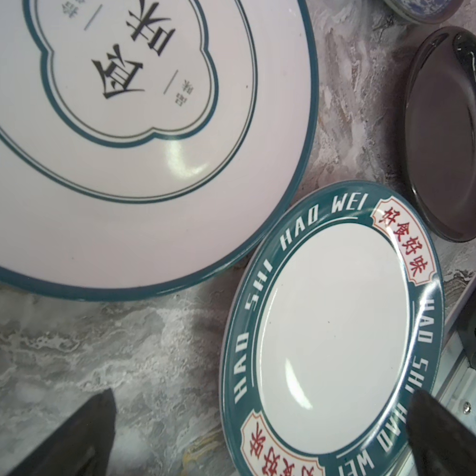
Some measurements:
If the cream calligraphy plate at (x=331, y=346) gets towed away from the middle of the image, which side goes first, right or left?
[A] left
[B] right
[B]

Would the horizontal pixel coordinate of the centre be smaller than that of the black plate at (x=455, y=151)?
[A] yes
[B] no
[A]

